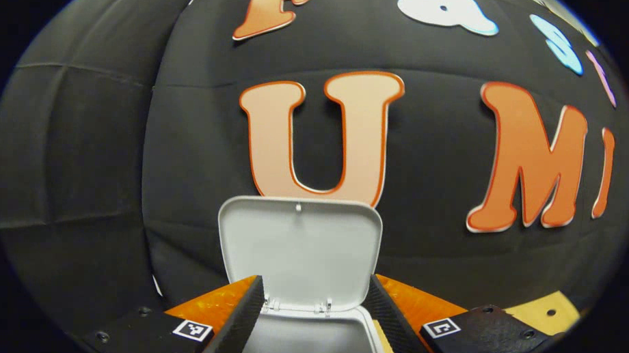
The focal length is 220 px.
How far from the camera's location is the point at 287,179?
0.440 meters

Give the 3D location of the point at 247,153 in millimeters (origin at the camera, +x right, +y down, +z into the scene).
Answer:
(-152, -58, 474)

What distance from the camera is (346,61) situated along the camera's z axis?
386 mm

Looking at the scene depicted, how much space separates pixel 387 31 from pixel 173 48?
0.625 m

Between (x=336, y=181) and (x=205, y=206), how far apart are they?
327mm

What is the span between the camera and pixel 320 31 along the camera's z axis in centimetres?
40.5

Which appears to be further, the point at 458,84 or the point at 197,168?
the point at 197,168

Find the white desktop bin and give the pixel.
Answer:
[355,335]

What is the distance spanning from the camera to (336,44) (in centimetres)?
39.4

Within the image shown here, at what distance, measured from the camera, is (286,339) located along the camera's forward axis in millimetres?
283

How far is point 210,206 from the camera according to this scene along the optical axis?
1.599 feet

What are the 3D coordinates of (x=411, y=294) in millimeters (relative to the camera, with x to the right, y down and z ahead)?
(58, 80, 103)

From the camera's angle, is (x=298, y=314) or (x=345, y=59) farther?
(x=345, y=59)

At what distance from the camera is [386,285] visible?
12.2 centimetres

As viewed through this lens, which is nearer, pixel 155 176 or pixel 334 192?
pixel 334 192

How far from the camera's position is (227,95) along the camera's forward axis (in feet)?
1.575

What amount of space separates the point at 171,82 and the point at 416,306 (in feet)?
2.344

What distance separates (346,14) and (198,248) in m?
0.787
